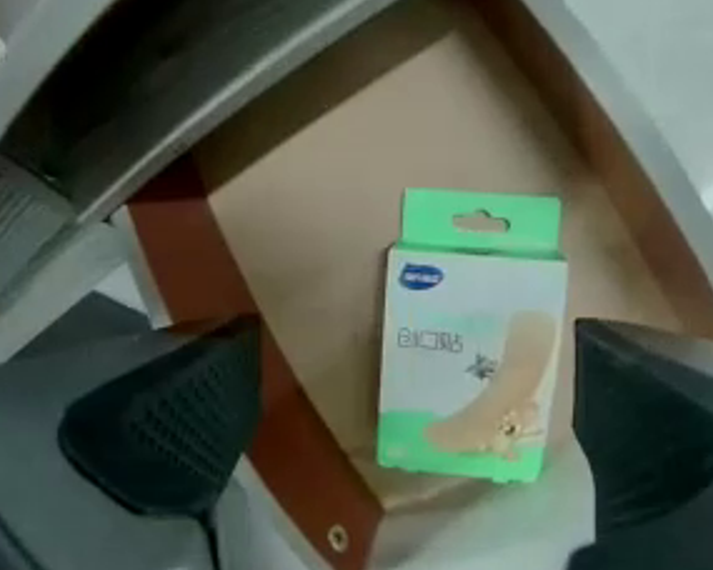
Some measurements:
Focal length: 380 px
**Question:** In the actual world, the spot at column 691, row 148 is how far from the spot at column 651, row 31 in centimeters?
**Answer:** Approx. 40.3 centimeters

**Question:** Depth reading at the spot at column 691, row 148 in centimeters?
**Answer:** Approx. 55.1 centimeters

**Question:** What depth does the camera see the spot at column 656, row 1 at in centimeters?
**Answer:** Approx. 64.1 centimeters

**Question:** How far is the spot at column 701, row 11 to the spot at column 646, row 26 in centimeters?
**Answer:** Approx. 16.9 centimeters

**Question:** Could you check if the spot at column 701, row 11 is closer to the camera than 20 centimeters?
**Answer:** No

**Question:** how far away is the spot at column 646, row 26 from the camera in this shot
In centimeters, please.
**Answer:** Approx. 65.1 centimeters

